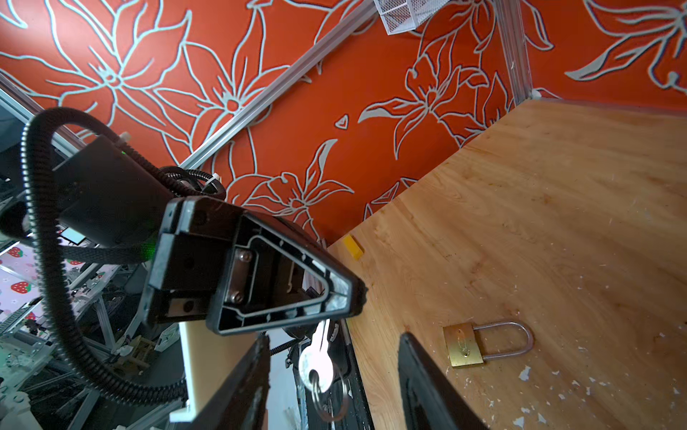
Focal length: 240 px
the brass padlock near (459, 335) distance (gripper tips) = 37.8 cm
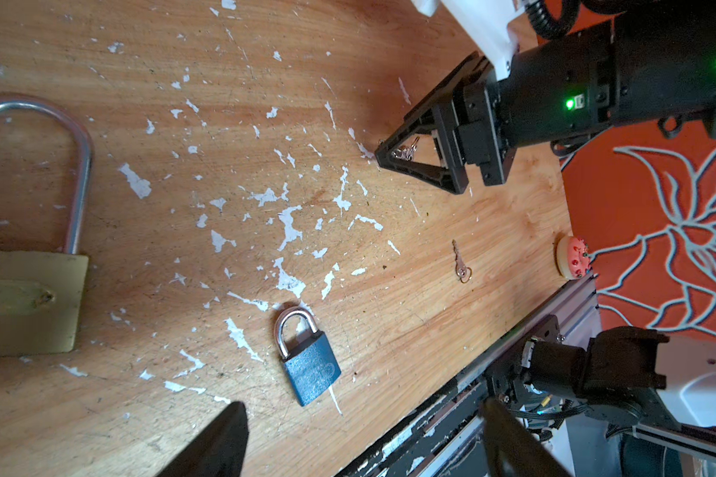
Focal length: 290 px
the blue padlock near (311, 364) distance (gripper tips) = 12.5 cm
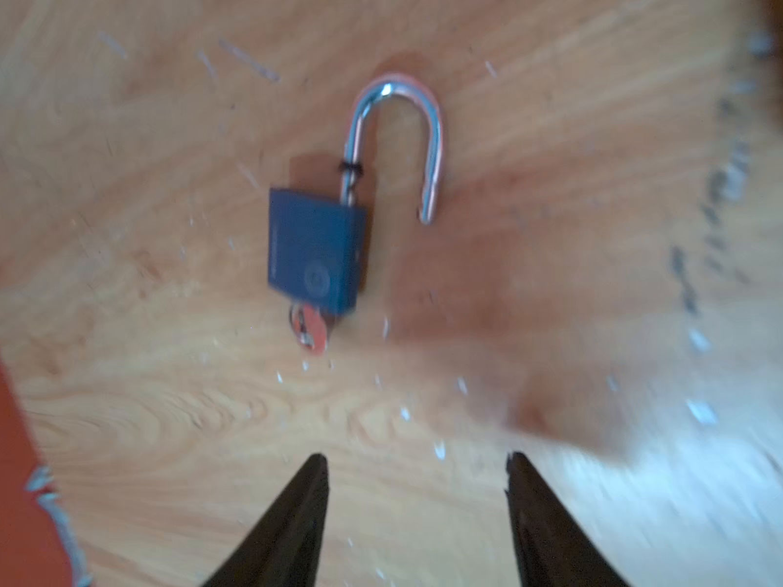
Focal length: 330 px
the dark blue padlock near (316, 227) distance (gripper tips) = 7.6 cm
